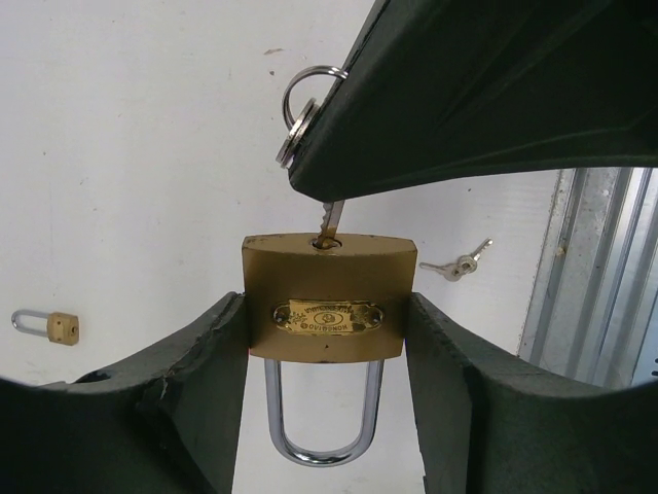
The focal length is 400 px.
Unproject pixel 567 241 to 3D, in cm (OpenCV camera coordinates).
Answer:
(18.6, -0.8, 31.4)

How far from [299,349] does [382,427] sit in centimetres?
27.3

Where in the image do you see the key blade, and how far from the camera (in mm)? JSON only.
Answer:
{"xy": [330, 218], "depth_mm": 130}

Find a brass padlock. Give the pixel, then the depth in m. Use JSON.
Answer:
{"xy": [329, 309], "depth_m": 0.133}

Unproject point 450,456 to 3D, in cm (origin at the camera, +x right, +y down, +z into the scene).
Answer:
(2.6, 4.4, 8.6)

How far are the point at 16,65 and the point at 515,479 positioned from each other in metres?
0.480

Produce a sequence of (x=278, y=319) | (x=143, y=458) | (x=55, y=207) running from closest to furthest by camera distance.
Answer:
(x=143, y=458) → (x=278, y=319) → (x=55, y=207)

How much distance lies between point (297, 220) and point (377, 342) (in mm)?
220

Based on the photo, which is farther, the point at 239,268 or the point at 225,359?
the point at 239,268

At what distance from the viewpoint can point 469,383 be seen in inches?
2.94

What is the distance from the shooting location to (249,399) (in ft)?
1.276

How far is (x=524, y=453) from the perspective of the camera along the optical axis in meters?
0.056

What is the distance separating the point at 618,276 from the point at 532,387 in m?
0.314

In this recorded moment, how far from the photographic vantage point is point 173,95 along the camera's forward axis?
34.4 centimetres

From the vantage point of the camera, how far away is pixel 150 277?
382mm

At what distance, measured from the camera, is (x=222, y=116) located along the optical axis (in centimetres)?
34.0

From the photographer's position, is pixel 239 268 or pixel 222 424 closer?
pixel 222 424

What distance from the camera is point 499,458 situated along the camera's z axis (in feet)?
0.204

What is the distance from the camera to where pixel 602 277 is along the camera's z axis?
31.4cm
